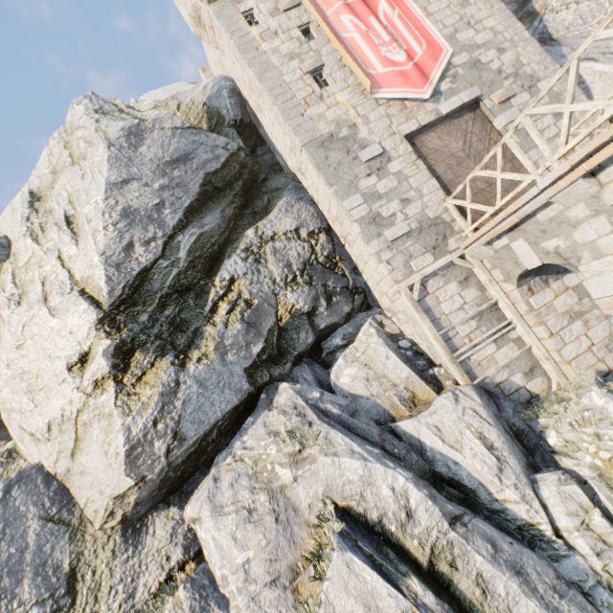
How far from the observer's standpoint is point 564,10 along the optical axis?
40.8 feet

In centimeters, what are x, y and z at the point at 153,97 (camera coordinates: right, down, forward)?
(-734, -1006, 1473)

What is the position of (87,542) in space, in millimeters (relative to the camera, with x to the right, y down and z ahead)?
(-5367, 5789, 7516)

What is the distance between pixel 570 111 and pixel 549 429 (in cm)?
663

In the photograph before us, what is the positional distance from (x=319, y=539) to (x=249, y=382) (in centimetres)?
388

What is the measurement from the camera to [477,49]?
10477 millimetres

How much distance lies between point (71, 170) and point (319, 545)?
13178 mm

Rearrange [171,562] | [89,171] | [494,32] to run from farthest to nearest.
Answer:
[494,32]
[89,171]
[171,562]

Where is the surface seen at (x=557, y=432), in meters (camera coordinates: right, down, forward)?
(5.72, 2.86, 6.97)

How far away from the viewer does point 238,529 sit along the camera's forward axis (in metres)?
6.50

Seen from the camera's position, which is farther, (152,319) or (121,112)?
(121,112)

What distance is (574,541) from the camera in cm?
570

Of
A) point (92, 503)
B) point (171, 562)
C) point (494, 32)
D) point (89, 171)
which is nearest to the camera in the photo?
point (171, 562)

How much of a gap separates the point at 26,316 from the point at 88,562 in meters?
6.85

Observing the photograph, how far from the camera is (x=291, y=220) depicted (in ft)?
35.0

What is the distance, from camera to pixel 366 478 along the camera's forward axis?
6.21 m

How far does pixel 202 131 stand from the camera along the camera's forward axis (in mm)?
11172

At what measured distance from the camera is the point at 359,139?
9.76m

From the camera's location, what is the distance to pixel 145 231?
8.77 meters

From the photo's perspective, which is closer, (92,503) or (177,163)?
(92,503)

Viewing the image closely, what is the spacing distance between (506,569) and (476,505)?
1279 mm

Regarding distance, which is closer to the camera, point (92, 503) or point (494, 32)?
point (92, 503)

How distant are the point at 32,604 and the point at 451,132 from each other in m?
16.4
